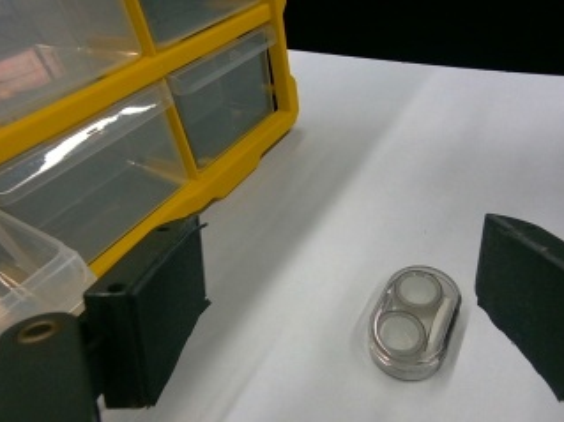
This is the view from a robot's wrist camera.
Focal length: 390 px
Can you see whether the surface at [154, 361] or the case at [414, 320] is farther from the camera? case at [414, 320]
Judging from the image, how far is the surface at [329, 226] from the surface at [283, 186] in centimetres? 6.4
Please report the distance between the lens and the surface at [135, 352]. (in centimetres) 6.5
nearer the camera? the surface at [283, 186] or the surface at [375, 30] surface at [283, 186]
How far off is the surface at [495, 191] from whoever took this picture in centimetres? 28.4
